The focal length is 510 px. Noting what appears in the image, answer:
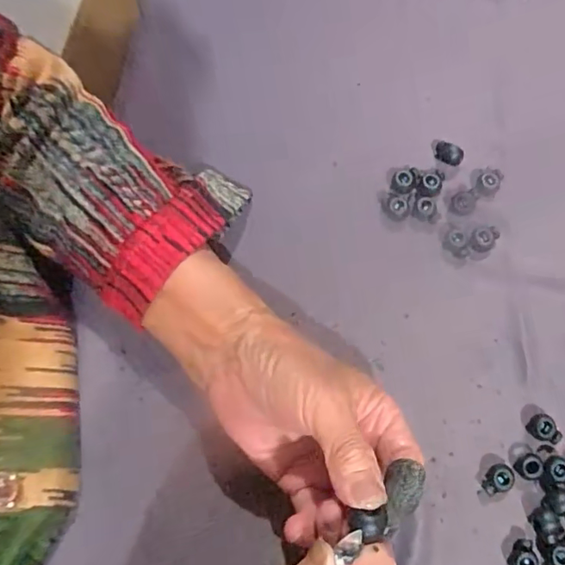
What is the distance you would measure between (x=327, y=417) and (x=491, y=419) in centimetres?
12.4

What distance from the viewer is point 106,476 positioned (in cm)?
32.3

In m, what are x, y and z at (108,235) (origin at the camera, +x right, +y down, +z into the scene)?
(-0.086, -0.023, 0.299)

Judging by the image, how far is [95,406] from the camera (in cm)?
33.6

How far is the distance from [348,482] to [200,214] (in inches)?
6.67

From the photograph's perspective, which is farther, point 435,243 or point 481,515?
point 435,243

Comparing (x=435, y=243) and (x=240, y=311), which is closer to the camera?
(x=240, y=311)

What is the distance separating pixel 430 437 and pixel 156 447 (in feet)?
0.533

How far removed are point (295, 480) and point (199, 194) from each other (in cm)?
16.8

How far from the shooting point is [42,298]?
0.330 m

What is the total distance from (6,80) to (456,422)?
309mm

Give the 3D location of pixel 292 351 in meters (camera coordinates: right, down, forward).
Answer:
(0.008, 0.035, 0.255)

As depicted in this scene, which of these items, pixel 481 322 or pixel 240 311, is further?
pixel 481 322

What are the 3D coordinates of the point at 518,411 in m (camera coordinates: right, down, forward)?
(0.145, 0.080, 0.288)

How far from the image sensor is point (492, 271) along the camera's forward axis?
1.026 feet

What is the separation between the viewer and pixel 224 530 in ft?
0.996

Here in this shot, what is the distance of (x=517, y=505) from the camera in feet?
0.899

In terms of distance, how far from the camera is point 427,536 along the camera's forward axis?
0.277 meters

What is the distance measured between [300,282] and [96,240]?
115mm

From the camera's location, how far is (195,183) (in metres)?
0.315

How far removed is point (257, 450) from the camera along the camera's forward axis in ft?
0.874
